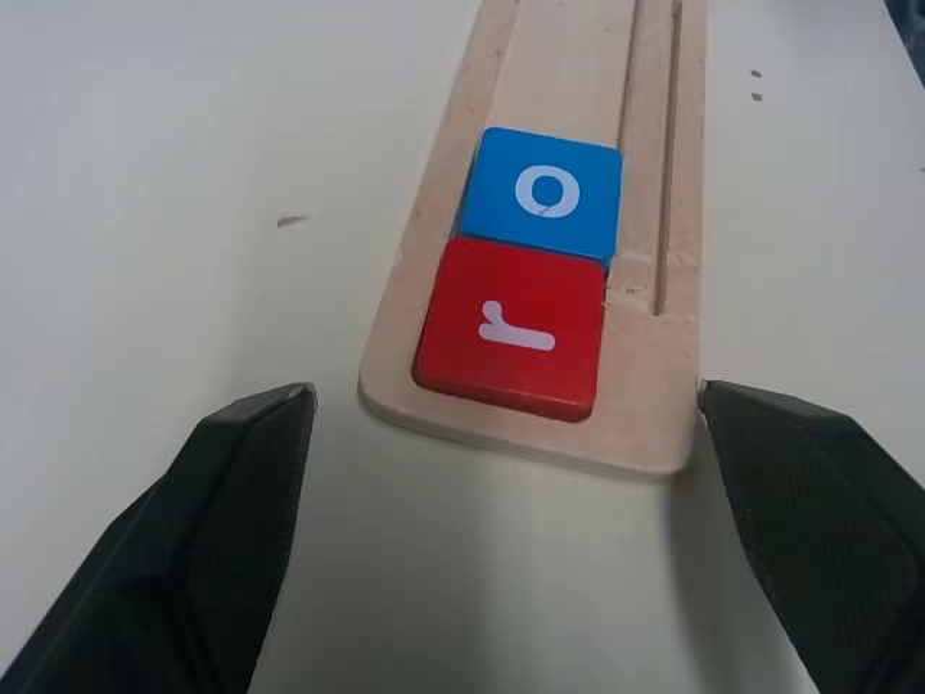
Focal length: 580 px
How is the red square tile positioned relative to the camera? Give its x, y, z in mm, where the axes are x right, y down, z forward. [10, -6, 107]
